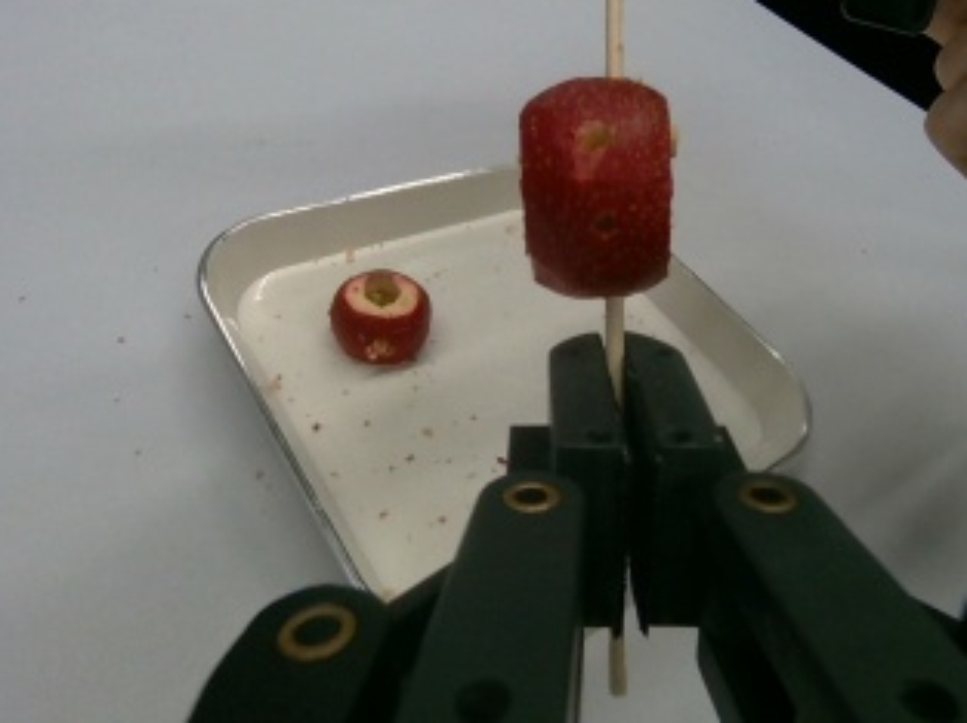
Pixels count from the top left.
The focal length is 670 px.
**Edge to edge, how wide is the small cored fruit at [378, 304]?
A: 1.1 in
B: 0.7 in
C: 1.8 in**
A: 1.1 in

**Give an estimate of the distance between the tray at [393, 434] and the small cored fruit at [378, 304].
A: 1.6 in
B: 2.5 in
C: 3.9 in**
A: 1.6 in

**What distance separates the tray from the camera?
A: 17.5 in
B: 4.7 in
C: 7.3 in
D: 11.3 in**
C: 7.3 in

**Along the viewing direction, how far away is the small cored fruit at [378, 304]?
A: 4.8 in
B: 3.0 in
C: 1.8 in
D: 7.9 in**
D: 7.9 in

